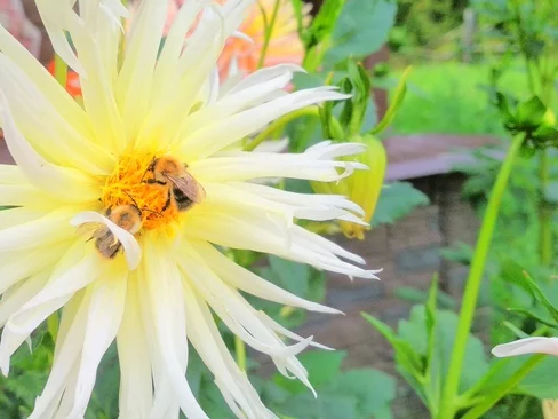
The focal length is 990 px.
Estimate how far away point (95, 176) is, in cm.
35.9
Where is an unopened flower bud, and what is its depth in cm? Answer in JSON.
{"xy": [360, 183], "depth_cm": 40.9}
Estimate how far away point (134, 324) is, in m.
0.351
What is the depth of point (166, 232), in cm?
35.8
